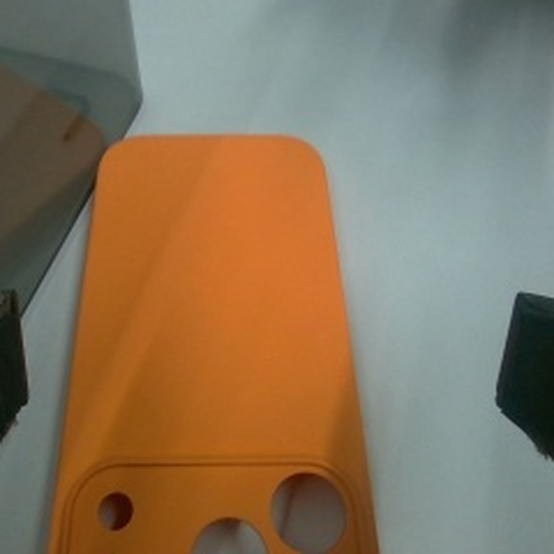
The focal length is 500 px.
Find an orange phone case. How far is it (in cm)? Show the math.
Pixel: (215, 402)
Opposite edges: (75, 345), (349, 345)
Apparent size = 349 - 75 = 274 px
Actual size ≈ 7.4 cm
Distance from the camera = focal length × actual size / apparent size = 500 × 7.4 / 274 = 13.5 cm
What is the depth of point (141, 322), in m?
0.139
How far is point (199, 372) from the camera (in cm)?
13.1
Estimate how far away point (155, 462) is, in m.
0.119
